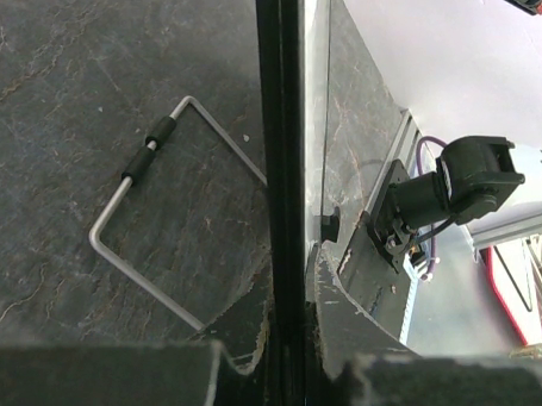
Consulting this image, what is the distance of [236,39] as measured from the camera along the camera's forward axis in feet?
1.40

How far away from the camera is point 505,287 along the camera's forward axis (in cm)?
92.0

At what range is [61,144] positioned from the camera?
0.812 ft

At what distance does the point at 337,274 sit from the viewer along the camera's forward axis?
1.395ft

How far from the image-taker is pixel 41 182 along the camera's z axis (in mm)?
232

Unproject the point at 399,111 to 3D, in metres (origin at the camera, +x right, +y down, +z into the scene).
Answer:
(0.223, -0.159, 0.795)

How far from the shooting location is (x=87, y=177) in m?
0.25

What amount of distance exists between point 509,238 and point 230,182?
0.71 metres

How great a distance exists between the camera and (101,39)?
29.4 centimetres

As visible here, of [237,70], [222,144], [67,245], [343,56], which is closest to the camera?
[67,245]

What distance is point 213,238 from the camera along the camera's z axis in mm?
317

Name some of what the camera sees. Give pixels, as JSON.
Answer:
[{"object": "wire stand", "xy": [95, 233]}]

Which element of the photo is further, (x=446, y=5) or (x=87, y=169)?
(x=446, y=5)

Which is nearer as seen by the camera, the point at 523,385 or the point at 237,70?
the point at 523,385

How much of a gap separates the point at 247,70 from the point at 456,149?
0.26 meters

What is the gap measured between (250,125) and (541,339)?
37.28 inches

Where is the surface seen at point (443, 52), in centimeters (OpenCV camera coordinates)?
(28.6, -24.9, 75.2)

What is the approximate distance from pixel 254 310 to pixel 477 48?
768 mm
